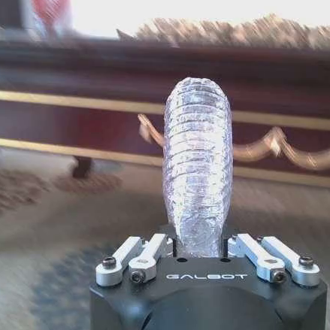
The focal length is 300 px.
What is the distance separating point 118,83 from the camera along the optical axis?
1.682 feet

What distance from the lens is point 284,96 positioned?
457 mm

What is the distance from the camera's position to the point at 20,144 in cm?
60.3

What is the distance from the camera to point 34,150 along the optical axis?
596 millimetres

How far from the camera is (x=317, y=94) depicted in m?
0.442

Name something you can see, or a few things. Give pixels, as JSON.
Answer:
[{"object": "leg", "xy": [81, 166]}, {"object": "gold scalloped ornament", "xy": [306, 150]}, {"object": "clear ribbed plastic bottle", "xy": [198, 171]}]
